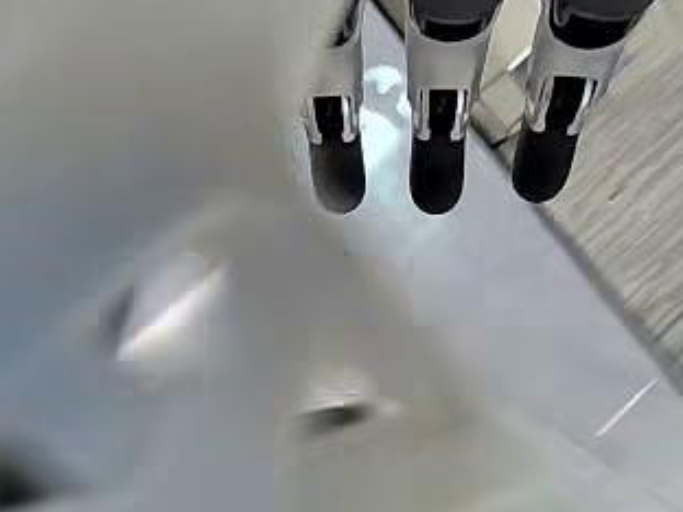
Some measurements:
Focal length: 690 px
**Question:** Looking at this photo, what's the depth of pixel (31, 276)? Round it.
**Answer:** Roughly 6 centimetres

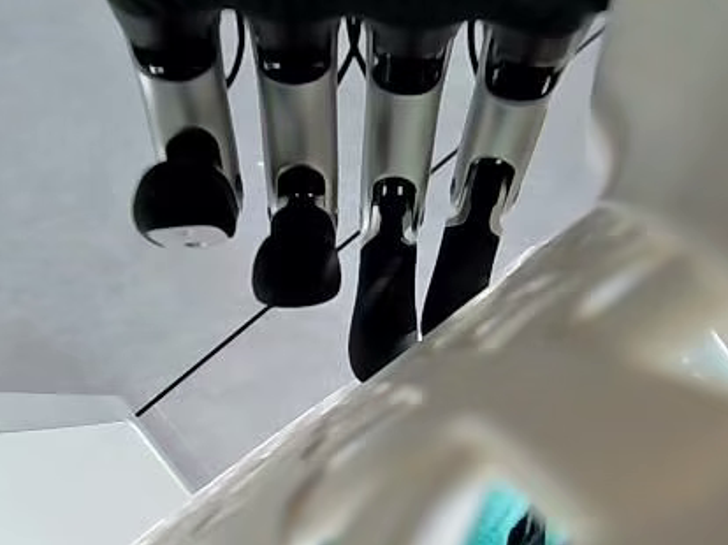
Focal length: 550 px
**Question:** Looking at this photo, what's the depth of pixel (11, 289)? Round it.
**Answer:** Roughly 62 centimetres

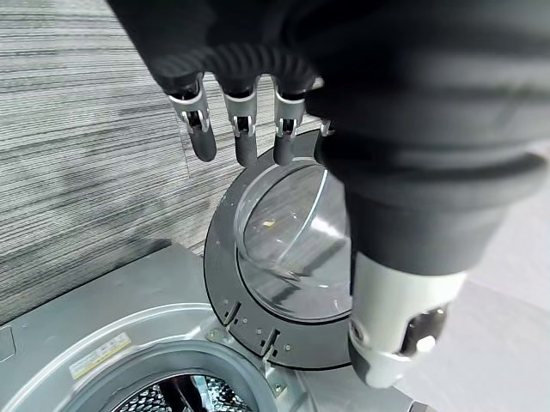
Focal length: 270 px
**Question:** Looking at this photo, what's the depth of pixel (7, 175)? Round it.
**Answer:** Roughly 45 centimetres

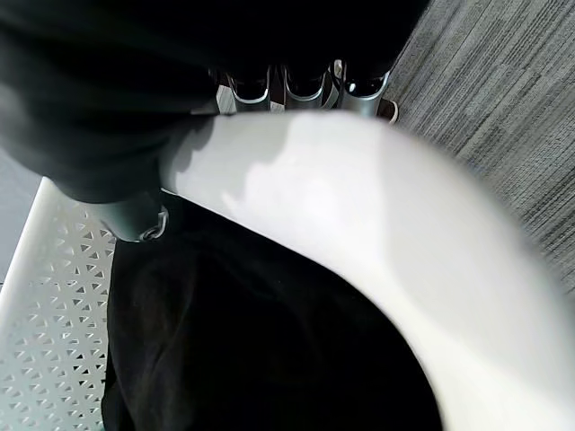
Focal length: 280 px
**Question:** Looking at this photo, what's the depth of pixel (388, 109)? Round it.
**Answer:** Roughly 89 centimetres

